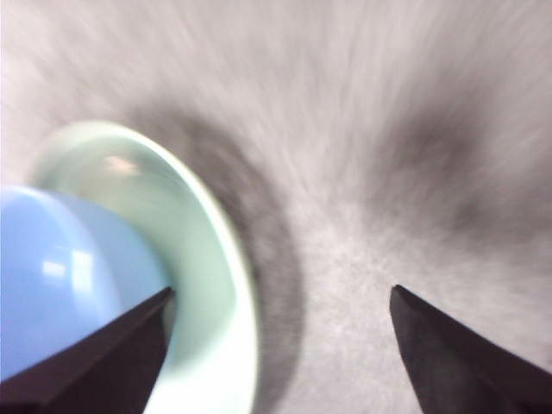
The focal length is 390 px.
The distance between the lens and the spot at pixel <24, 167> is 295 mm.
The range from the camera to the spot at pixel <258, 137> is 182 mm.
Of the pair the spot at pixel <330, 42> and the spot at pixel <74, 109>, the one farther out is the spot at pixel <74, 109>.
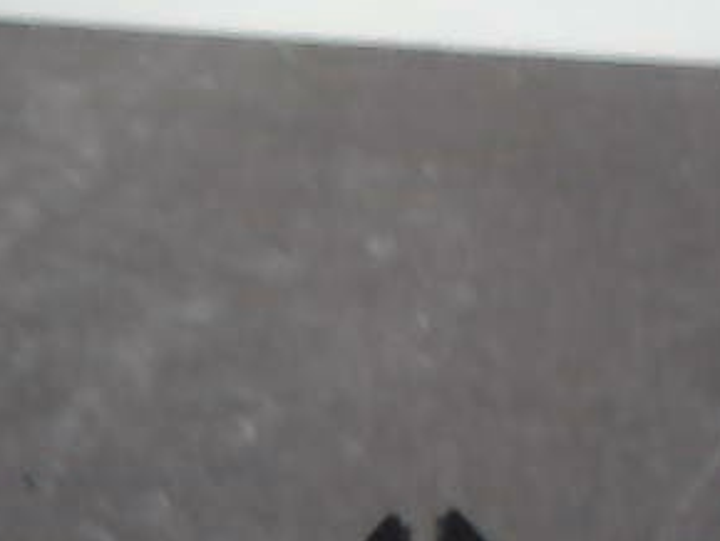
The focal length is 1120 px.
The distance between the lens and the spot at pixel <634, 112> is 624 mm.
The range from the camera to the spot at pixel <500, 120> is 613 mm.
Of the pair the spot at pixel <669, 227> and the spot at pixel <194, 58>, the one farther out is the spot at pixel <194, 58>.
